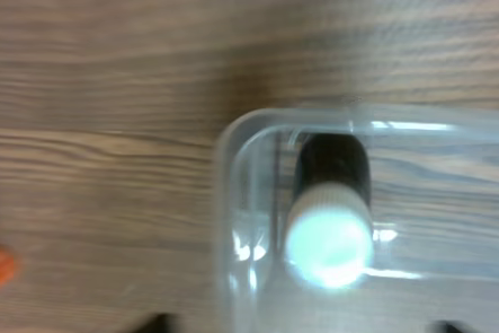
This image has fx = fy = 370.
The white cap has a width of 27 millimeters.
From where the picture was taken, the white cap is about 113 millimeters away.
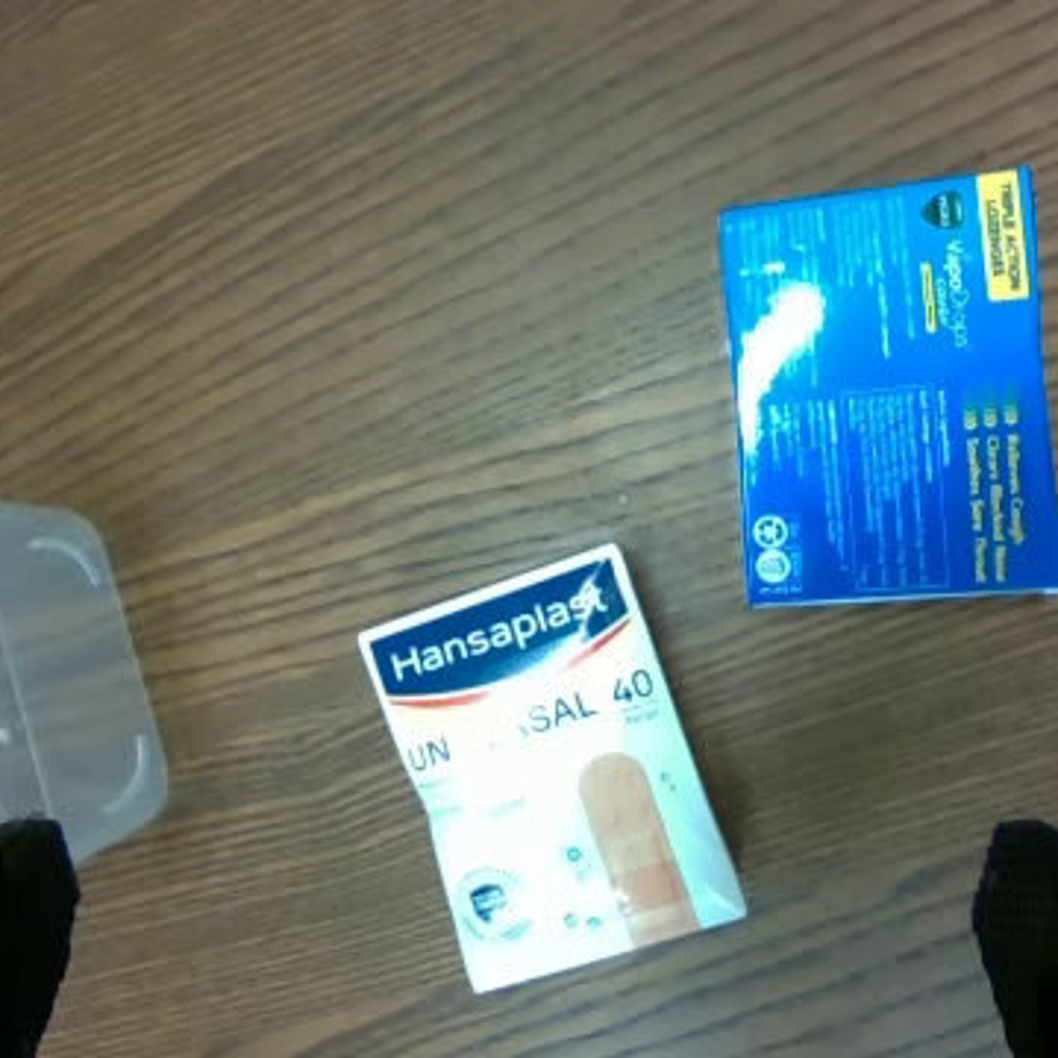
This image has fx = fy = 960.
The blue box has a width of 78 millimeters.
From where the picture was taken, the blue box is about 254 millimeters away.
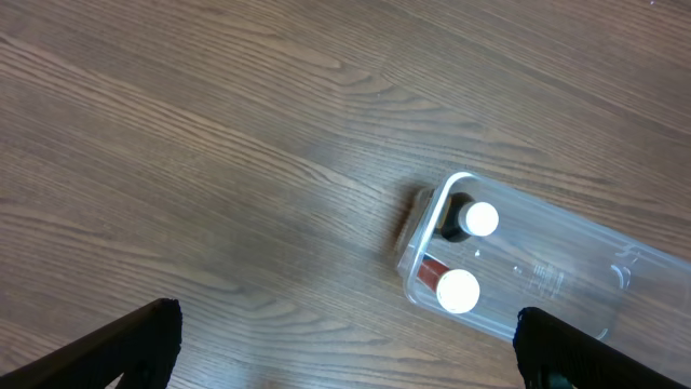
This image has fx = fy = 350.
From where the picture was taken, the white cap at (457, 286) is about 275 millimeters away.
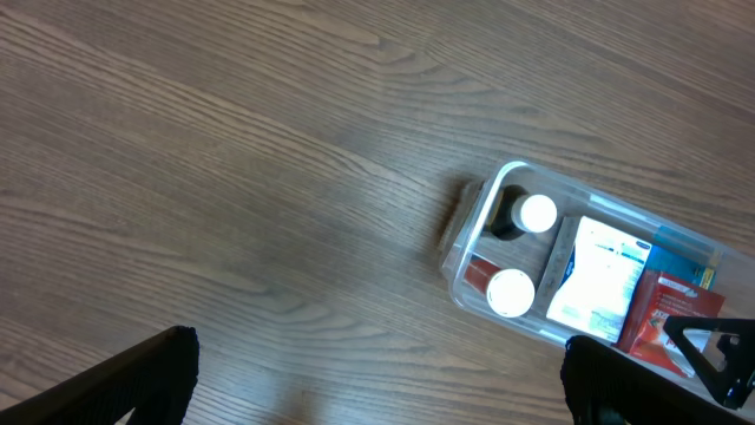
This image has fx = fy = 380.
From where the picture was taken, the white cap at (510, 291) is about 270 millimeters away.
